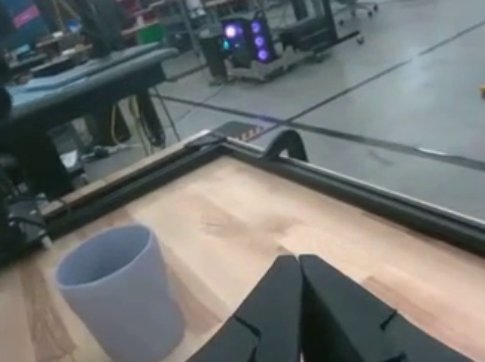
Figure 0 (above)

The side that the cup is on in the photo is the left.
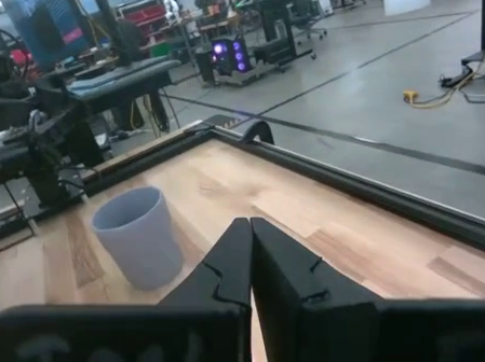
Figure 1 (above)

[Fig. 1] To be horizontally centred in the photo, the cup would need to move right.
